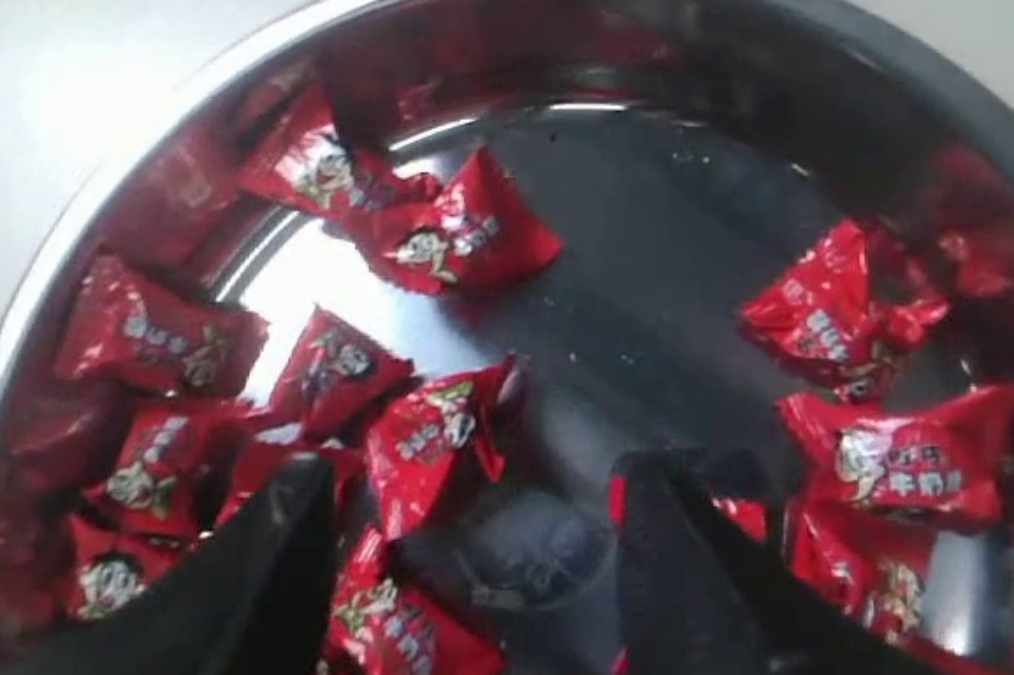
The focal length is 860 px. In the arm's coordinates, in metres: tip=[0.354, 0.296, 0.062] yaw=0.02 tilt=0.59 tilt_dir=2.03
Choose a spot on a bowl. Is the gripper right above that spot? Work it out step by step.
Bowl: at (693, 111)
Spot straight below the gripper: (568, 489)
Gap right in the image ≈ 0.029 m
Gap up in the image ≈ 0.084 m
Image right, in the arm's axes = (cos(yaw), sin(yaw)) = (cos(0.02), sin(0.02)) = (1.000, 0.020)
Image up, in the arm's axes = (-sin(yaw), cos(yaw)) = (-0.020, 1.000)
Move = gap right * image right + gap up * image up = 0.029 * (1.000, 0.020) + 0.084 * (-0.020, 1.000) = (0.027, 0.085) m
Target = tip + move = (0.354, 0.296) + (0.027, 0.085) = (0.381, 0.381) m
Distance to move = sqrt(0.027^2 + 0.085^2) = 0.089 m
Lined up (within 0.02 m)? 0.089 >= 0.02, so no
